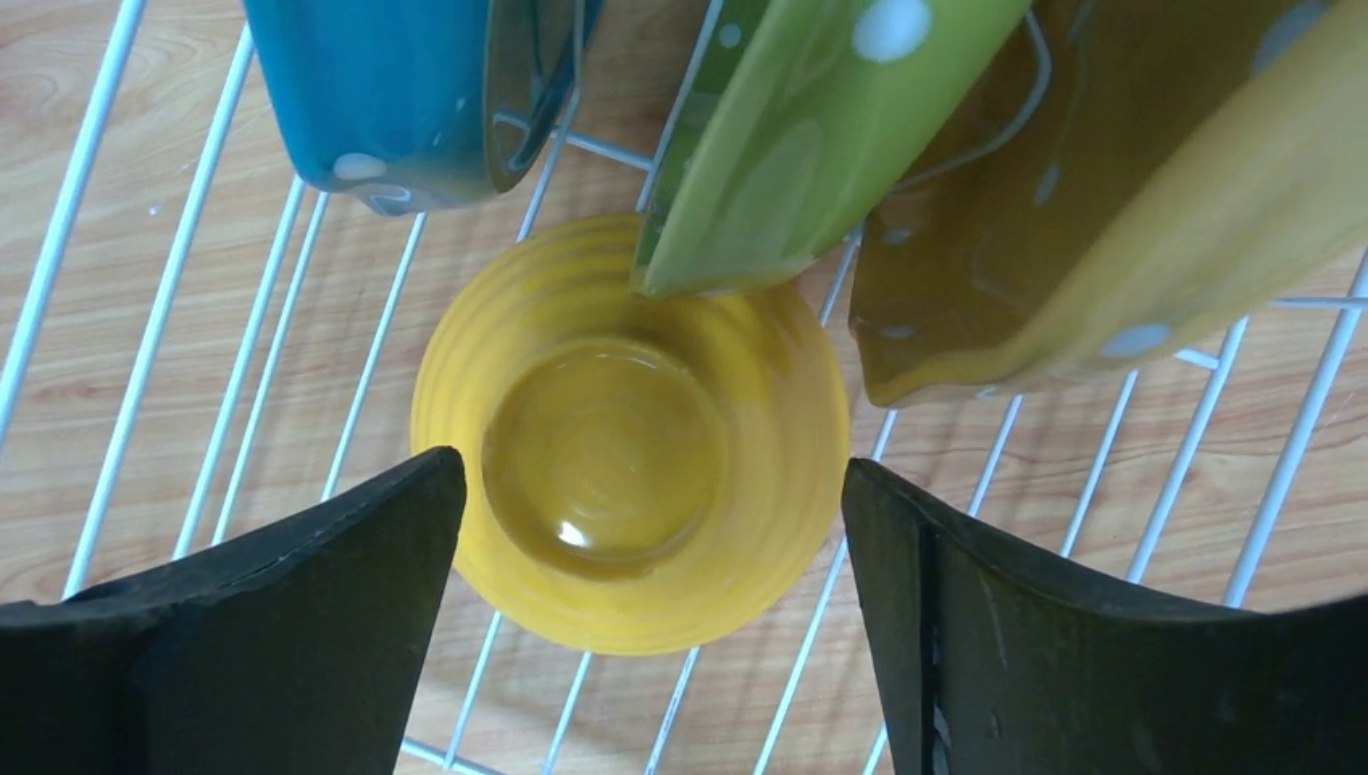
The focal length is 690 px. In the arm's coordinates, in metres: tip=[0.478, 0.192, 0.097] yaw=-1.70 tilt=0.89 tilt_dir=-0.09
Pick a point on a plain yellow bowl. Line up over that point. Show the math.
Plain yellow bowl: pixel (629, 436)
Spot straight below the gripper: (650, 466)
Offset right in the image ≈ -0.005 m
Offset up in the image ≈ 0.006 m
Image right, in the arm's axes = (cos(yaw), sin(yaw)) = (cos(-1.70), sin(-1.70)) = (-0.129, -0.992)
Image up, in the arm's axes = (-sin(yaw), cos(yaw)) = (0.992, -0.129)
Move = offset right * image right + offset up * image up = -0.005 * (-0.129, -0.992) + 0.006 * (0.992, -0.129) = (0.007, 0.004) m
New position = tip + move = (0.478, 0.192) + (0.007, 0.004) = (0.485, 0.196) m
Distance to move = sqrt(0.007^2 + 0.004^2) = 0.008 m
Lined up already (within 0.02 m)? 0.008 < 0.02, so yes
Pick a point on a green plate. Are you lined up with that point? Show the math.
Green plate: pixel (809, 138)
Spot straight below the gripper: (650, 466)
Offset right in the image ≈ 0.024 m
Offset up in the image ≈ 0.042 m
Image right, in the arm's axes = (cos(yaw), sin(yaw)) = (cos(-1.70), sin(-1.70)) = (-0.129, -0.992)
Image up, in the arm's axes = (-sin(yaw), cos(yaw)) = (0.992, -0.129)
Move = offset right * image right + offset up * image up = 0.024 * (-0.129, -0.992) + 0.042 * (0.992, -0.129) = (0.039, -0.029) m
New position = tip + move = (0.478, 0.192) + (0.039, -0.029) = (0.517, 0.163) m
Distance to move = sqrt(0.039^2 + (-0.029)^2) = 0.049 m
Lined up (within 0.02 m)? 0.049 >= 0.02, so no
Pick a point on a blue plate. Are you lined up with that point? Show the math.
Blue plate: pixel (412, 87)
Spot straight below the gripper: (650, 466)
Offset right in the image ≈ -0.024 m
Offset up in the image ≈ 0.055 m
Image right, in the arm's axes = (cos(yaw), sin(yaw)) = (cos(-1.70), sin(-1.70)) = (-0.129, -0.992)
Image up, in the arm's axes = (-sin(yaw), cos(yaw)) = (0.992, -0.129)
Move = offset right * image right + offset up * image up = -0.024 * (-0.129, -0.992) + 0.055 * (0.992, -0.129) = (0.058, 0.017) m
New position = tip + move = (0.478, 0.192) + (0.058, 0.017) = (0.536, 0.209) m
Distance to move = sqrt(0.058^2 + 0.017^2) = 0.060 m
Lined up (within 0.02 m)? 0.060 >= 0.02, so no
